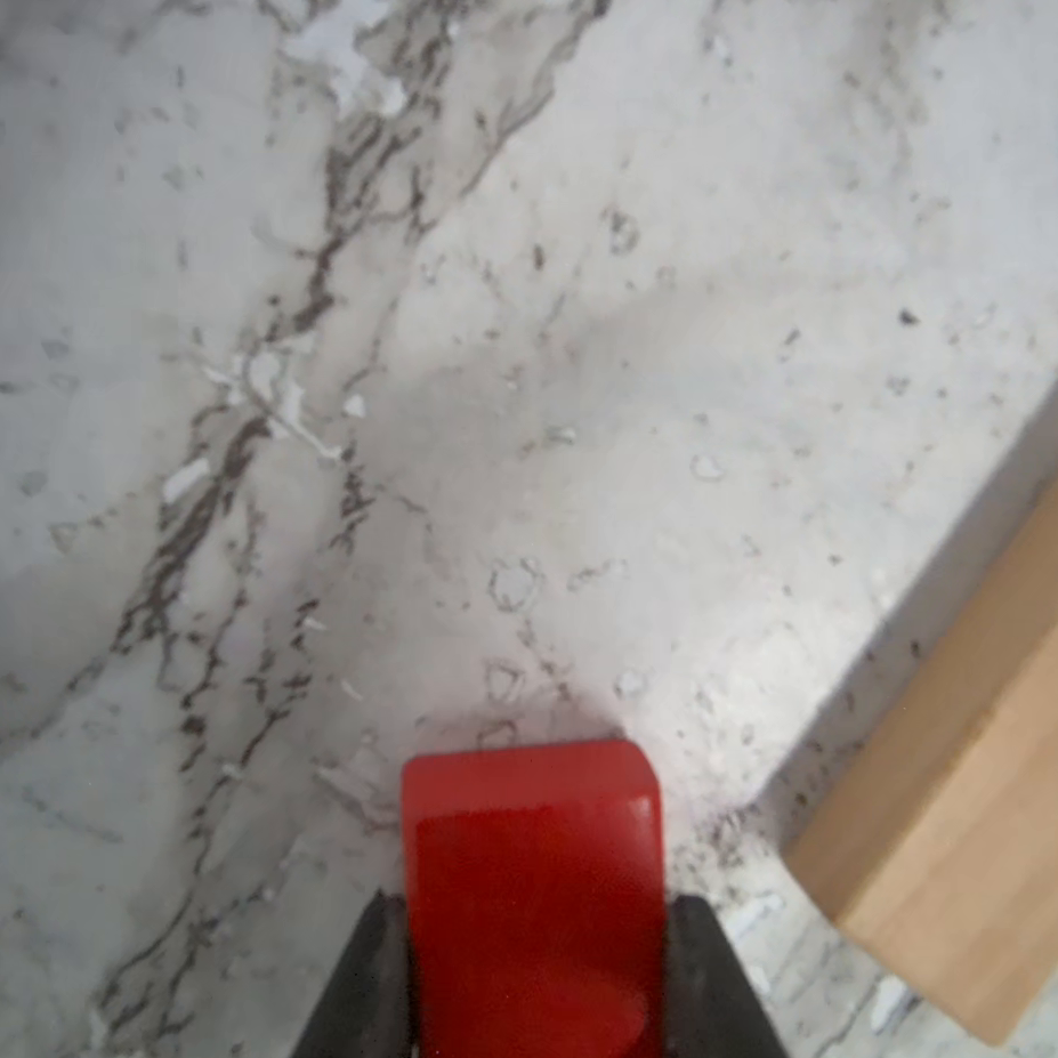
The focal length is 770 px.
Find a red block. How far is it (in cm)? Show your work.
Location: (525, 826)
Edge pixels: (415, 967), (663, 951)
Size in pixels = √((663 − 415)² + (967 − 951)²) = 249 px
Real size ≈ 2.8 cm
Distance from the camera = focal length × real size ÷ size in pixels = 770 × 2.8 ÷ 249 = 8.7 cm
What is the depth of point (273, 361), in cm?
9.1
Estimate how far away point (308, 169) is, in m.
0.09
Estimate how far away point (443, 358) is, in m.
0.09
